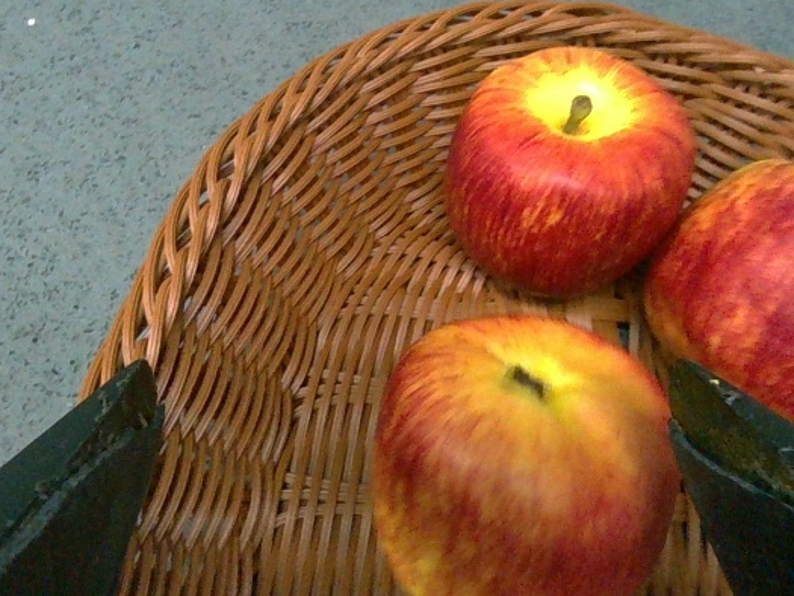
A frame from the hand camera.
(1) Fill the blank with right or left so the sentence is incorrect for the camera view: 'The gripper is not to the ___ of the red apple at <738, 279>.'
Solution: Left.
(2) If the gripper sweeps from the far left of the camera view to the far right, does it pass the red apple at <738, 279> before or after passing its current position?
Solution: After.
